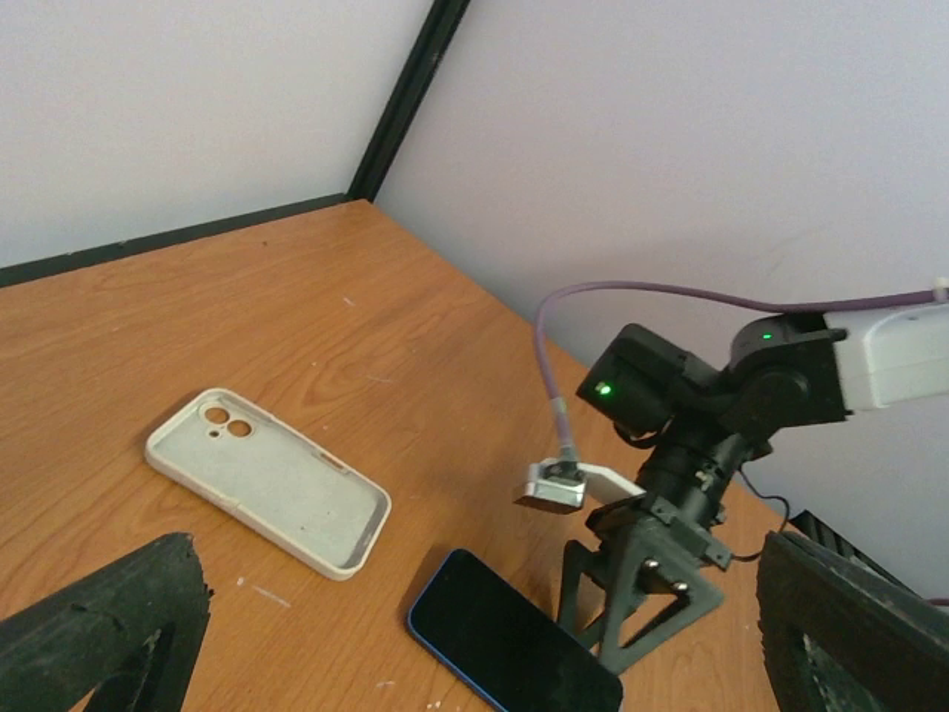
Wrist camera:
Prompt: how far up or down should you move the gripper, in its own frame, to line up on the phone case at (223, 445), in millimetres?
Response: down 138 millimetres

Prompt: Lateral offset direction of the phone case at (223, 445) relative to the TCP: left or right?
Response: left

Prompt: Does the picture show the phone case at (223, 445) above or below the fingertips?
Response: above

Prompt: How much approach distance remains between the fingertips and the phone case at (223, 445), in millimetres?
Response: 244 millimetres

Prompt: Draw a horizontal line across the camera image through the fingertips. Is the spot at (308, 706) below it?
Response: yes

